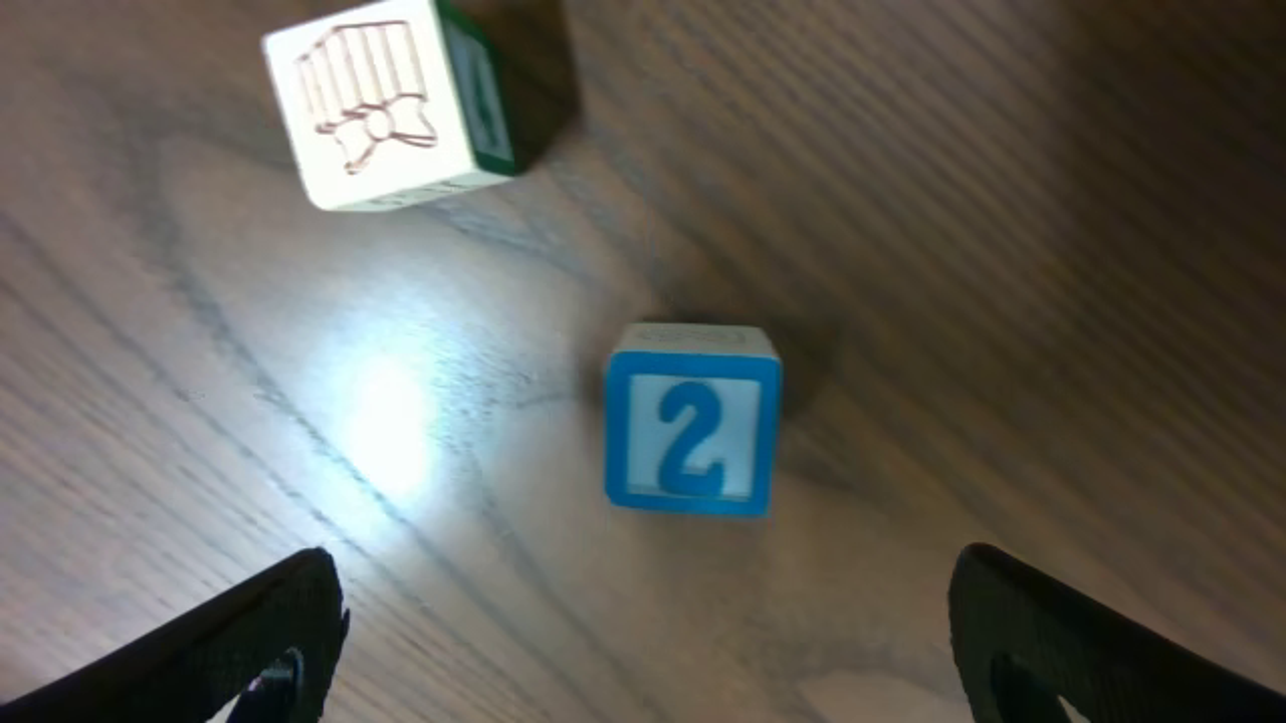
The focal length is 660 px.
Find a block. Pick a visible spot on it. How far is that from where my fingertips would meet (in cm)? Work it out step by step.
Where the fingertips would meet: pixel (635, 598), depth ≈ 9.5 cm
Block: pixel (382, 71), depth ≈ 10.6 cm
Forward = object depth - fingertip depth = 10.6 - 9.5 = 1.1 cm
Right of the fingertips ≈ -4.1 cm
Down from the fingertips ≈ -8.2 cm
Straight-line distance = √(forward² + right² + down²) = √(1.1² + (-4.1)² + (-8.2)²) = 9.2 cm
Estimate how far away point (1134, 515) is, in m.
0.140
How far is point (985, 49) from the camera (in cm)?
12.4
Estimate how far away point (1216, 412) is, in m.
0.135
